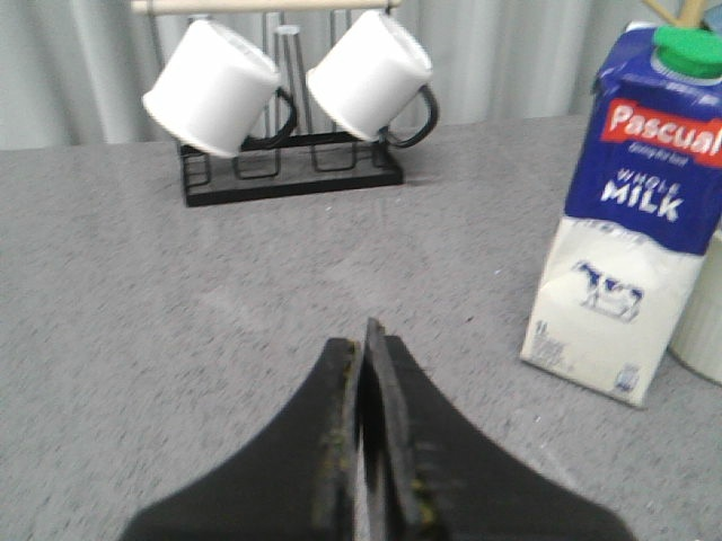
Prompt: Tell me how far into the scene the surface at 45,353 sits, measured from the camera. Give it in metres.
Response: 0.368m.

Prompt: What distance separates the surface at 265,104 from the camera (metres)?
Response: 0.491m.

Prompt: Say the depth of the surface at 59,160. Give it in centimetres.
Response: 62.3cm.

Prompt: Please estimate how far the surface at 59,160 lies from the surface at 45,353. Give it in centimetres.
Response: 33.1cm.

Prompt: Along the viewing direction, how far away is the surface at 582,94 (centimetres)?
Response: 75.8cm.

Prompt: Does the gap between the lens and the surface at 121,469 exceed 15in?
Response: No.

